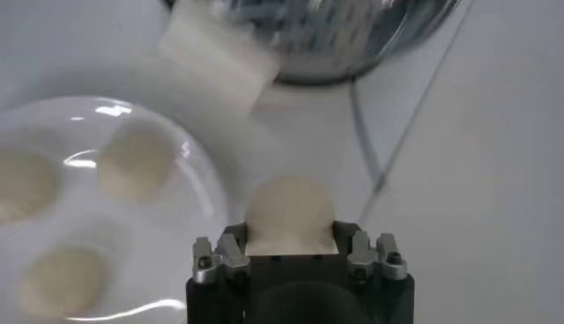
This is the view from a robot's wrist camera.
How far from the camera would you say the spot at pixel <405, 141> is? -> 51.9 centimetres
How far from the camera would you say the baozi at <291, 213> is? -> 22.6 centimetres
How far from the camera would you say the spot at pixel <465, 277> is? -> 57.0 centimetres
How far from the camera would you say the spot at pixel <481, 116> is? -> 57.3 centimetres
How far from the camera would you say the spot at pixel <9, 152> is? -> 33.6 centimetres
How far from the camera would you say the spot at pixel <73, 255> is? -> 36.3 centimetres
